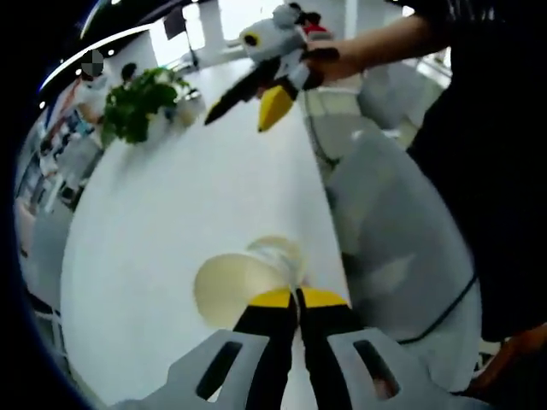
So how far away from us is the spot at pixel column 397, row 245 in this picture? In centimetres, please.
Approx. 24.0 centimetres.
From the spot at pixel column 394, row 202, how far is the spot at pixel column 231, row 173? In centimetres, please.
Approx. 34.8 centimetres.
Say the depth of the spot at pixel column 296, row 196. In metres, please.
Approx. 0.366 metres.
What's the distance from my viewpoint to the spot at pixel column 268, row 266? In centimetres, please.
Approx. 9.5 centimetres.
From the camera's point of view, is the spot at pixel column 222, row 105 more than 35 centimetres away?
No.
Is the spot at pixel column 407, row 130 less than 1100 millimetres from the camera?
No.
